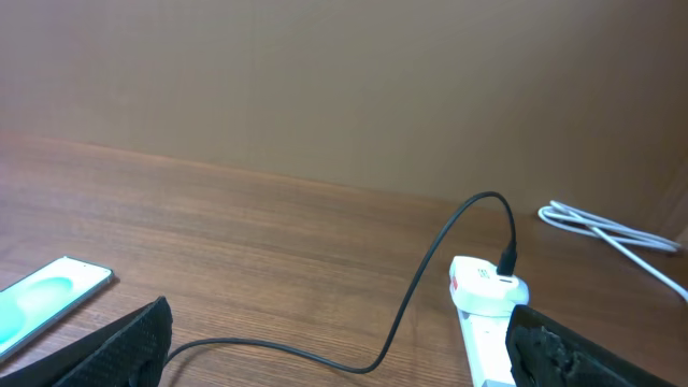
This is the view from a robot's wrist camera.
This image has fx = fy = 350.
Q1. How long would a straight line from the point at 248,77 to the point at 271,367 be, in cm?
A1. 45.5

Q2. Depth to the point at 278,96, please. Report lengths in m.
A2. 0.585

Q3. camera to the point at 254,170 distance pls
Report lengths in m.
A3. 0.647

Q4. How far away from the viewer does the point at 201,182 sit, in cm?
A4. 57.9

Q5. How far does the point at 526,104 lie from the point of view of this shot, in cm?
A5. 54.5

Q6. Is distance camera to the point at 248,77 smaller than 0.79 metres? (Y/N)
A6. Y

